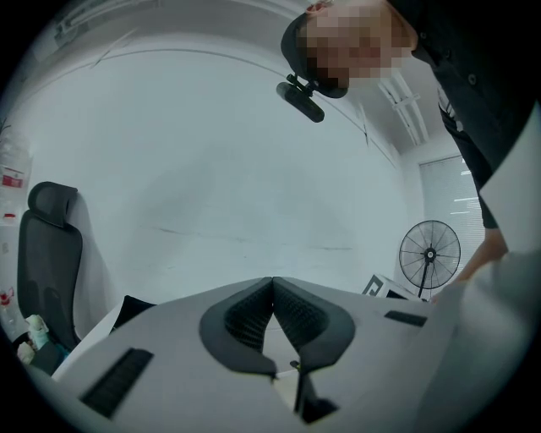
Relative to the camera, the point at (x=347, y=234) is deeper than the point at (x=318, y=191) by 10.1 cm.
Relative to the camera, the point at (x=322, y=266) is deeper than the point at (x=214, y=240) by 21.5 cm.
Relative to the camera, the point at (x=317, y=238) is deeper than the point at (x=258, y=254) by 13.1 cm.
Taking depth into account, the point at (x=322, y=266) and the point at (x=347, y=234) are 28.0 cm apart.
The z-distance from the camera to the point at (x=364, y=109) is 105.7 cm.
